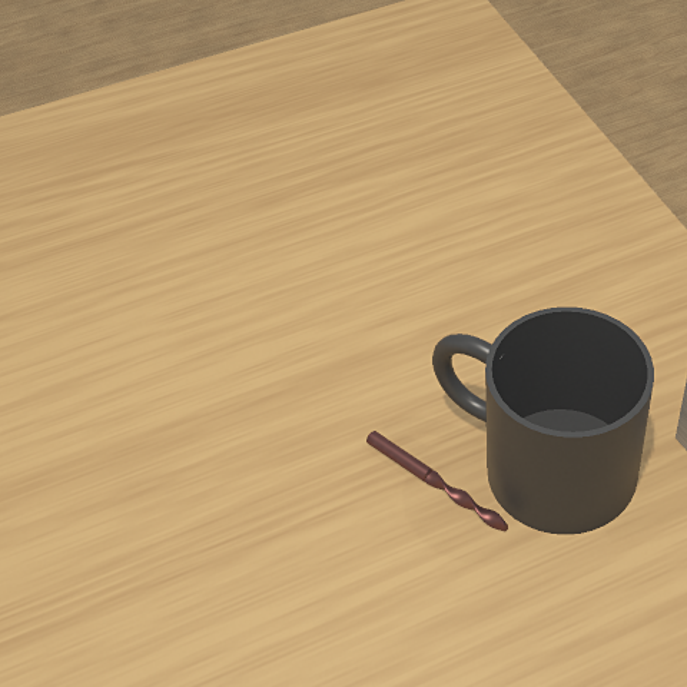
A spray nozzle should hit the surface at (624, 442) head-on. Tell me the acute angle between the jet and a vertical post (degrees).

90

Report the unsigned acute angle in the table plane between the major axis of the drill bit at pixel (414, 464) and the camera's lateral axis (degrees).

43

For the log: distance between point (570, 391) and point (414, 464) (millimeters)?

90

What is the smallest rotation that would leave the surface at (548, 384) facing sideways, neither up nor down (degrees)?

0

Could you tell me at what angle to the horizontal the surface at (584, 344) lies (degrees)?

90

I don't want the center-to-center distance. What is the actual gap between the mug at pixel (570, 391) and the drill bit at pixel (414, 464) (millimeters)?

6

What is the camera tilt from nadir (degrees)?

41

